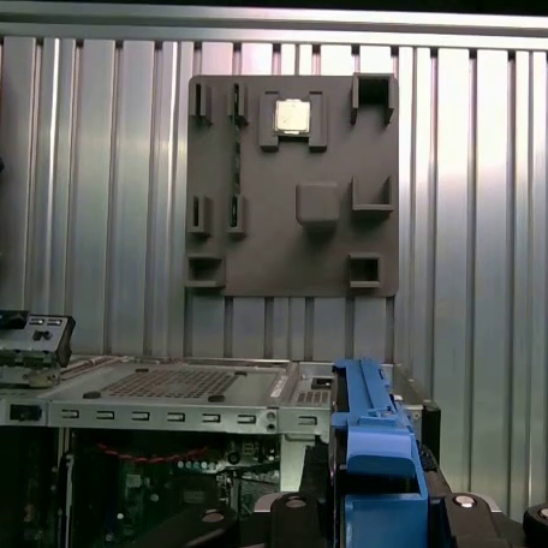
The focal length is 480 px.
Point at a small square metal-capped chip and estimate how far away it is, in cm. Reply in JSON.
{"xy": [291, 112], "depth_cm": 45.1}
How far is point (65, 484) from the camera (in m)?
0.376
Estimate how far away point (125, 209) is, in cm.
46.7
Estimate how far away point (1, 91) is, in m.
0.469
